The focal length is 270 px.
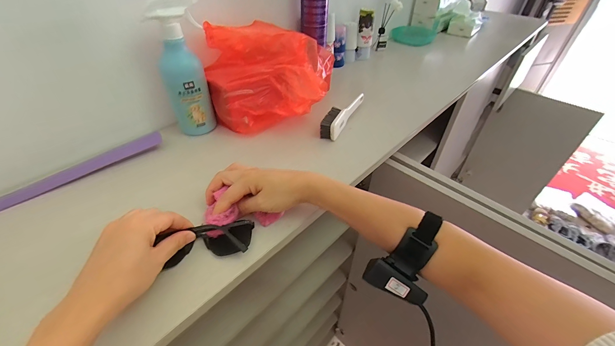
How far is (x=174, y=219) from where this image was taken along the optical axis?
317mm

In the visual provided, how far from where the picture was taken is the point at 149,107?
583 mm

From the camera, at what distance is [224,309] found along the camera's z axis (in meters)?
0.524

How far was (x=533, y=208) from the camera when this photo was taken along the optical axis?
2189 mm

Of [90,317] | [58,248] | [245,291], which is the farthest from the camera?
[245,291]

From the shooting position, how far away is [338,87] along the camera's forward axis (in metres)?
0.889

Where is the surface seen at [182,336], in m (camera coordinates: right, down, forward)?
(-0.209, 0.274, 0.456)

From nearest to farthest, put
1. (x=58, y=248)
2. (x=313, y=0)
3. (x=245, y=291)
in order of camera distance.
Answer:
1. (x=58, y=248)
2. (x=245, y=291)
3. (x=313, y=0)

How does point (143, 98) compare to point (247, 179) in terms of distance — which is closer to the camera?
point (247, 179)

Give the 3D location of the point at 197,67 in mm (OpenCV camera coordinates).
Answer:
(-191, -183, 473)

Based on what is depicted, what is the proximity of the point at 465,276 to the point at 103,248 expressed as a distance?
0.360 m

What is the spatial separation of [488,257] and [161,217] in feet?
1.158

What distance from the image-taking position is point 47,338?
0.205 meters

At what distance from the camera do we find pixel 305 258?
611 millimetres

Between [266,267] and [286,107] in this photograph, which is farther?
[266,267]

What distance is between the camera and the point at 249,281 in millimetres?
565

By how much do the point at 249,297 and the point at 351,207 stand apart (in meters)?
0.345

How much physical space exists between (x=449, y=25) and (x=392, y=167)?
35.77 inches

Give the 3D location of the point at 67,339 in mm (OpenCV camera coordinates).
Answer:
(-181, 126, 206)

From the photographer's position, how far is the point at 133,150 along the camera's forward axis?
0.491 m

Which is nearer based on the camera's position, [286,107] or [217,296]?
[217,296]

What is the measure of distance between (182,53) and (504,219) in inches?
23.70

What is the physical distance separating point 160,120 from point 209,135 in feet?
0.401
